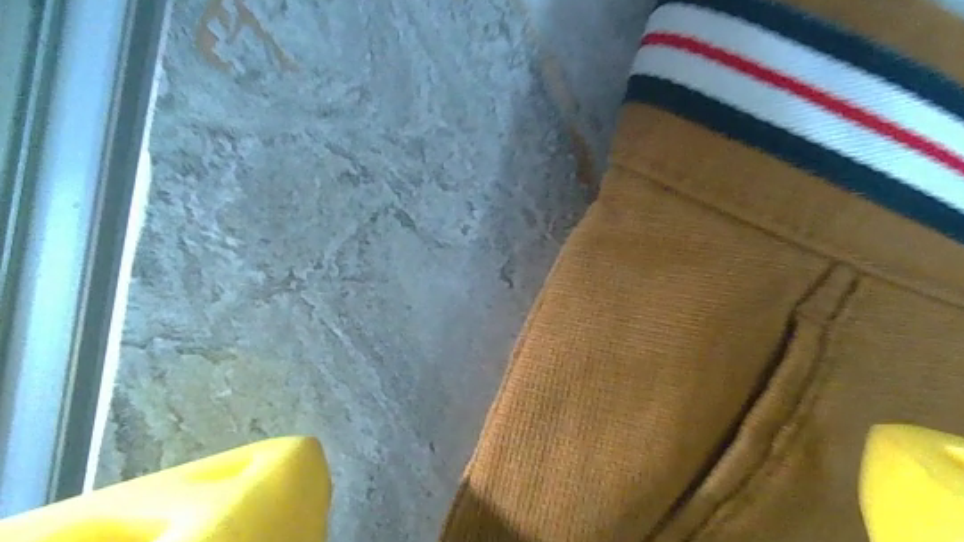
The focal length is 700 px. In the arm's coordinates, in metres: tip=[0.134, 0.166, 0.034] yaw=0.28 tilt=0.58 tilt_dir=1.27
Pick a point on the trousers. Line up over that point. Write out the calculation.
Trousers: at (713, 366)
Spot straight below the gripper: (574, 455)
Offset right in the image ≈ 0.021 m
Offset up in the image ≈ 0.012 m
Image right, in the arm's axes = (cos(yaw), sin(yaw)) = (cos(0.28), sin(0.28)) = (0.961, 0.276)
Image up, in the arm's axes = (-sin(yaw), cos(yaw)) = (-0.276, 0.961)
Move = offset right · image right + offset up · image up = 0.021 · (0.961, 0.276) + 0.012 · (-0.276, 0.961) = (0.017, 0.017) m
New position = tip + move = (0.134, 0.166) + (0.017, 0.017) = (0.151, 0.183) m
Length of the move = √(0.017² + 0.017²) = 0.024 m
Lined up to begin with (within 0.02 m)? 0.024 ≥ 0.02, so no
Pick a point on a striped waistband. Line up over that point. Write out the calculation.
Striped waistband: at (856, 125)
Spot straight below the gripper: (574, 455)
Offset right in the image ≈ 0.045 m
Offset up in the image ≈ 0.048 m
Image right, in the arm's axes = (cos(yaw), sin(yaw)) = (cos(0.28), sin(0.28)) = (0.961, 0.276)
Image up, in the arm's axes = (-sin(yaw), cos(yaw)) = (-0.276, 0.961)
Move = offset right · image right + offset up · image up = 0.045 · (0.961, 0.276) + 0.048 · (-0.276, 0.961) = (0.030, 0.059) m
New position = tip + move = (0.134, 0.166) + (0.030, 0.059) = (0.164, 0.225) m
Length of the move = √(0.030² + 0.059²) = 0.066 m
Lined up to begin with (within 0.02 m)? 0.066 ≥ 0.02, so no
